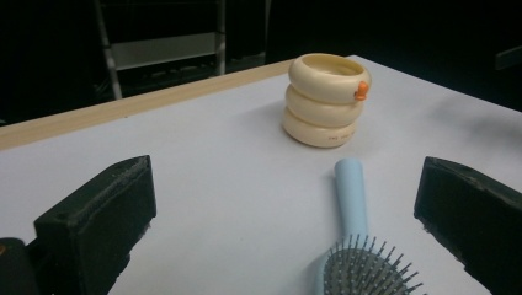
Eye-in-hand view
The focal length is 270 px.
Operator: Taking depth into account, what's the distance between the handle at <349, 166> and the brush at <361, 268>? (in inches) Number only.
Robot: 4.6
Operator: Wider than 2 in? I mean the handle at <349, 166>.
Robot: No.
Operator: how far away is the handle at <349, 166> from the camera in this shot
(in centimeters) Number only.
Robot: 28.7
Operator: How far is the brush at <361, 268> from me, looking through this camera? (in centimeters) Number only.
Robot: 19.6
